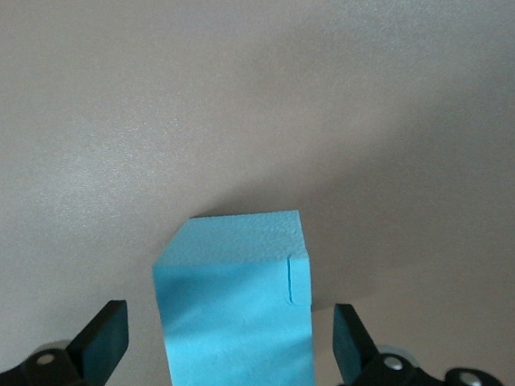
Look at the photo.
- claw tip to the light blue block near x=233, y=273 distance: 1.9 in
